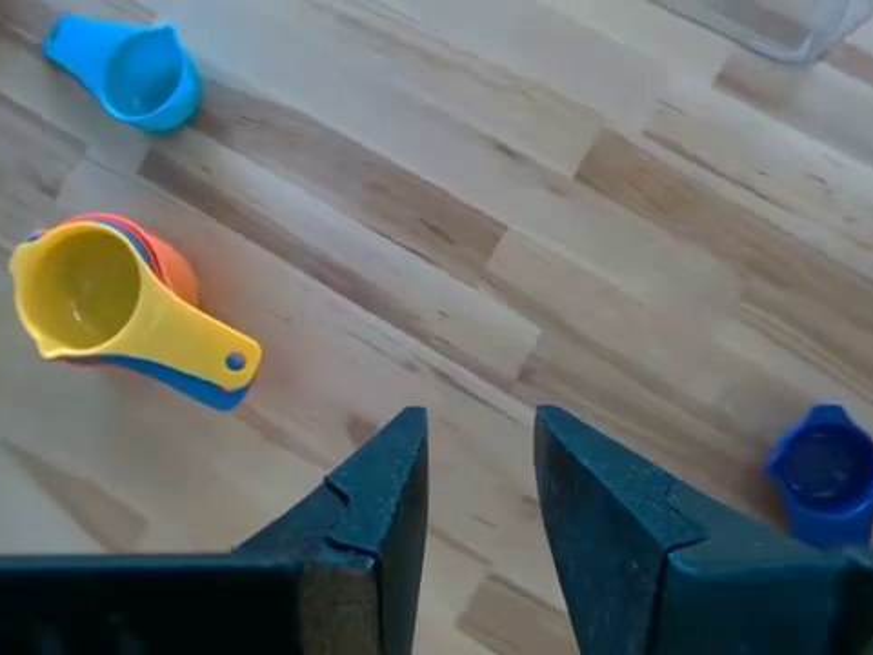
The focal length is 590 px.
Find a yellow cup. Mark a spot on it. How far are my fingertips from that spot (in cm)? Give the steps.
Where the fingertips would meet: at (488, 430), depth ≈ 10.9 cm
Yellow cup: at (99, 310), depth ≈ 34.4 cm
Ahead = object depth - fingertip depth = 34.4 - 10.9 = 23.5 cm
Right of the fingertips ≈ -20.6 cm
Down from the fingertips ≈ -3.0 cm
Straight-line distance = sqrt(ahead^2 + right^2 + down^2) = sqrt(23.5^2 + (-20.6)^2 + (-3.0)^2) = 31.4 cm
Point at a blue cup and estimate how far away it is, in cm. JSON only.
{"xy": [826, 464], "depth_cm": 31.7}
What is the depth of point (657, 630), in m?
0.061
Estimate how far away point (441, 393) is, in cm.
35.4
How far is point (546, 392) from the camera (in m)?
0.349
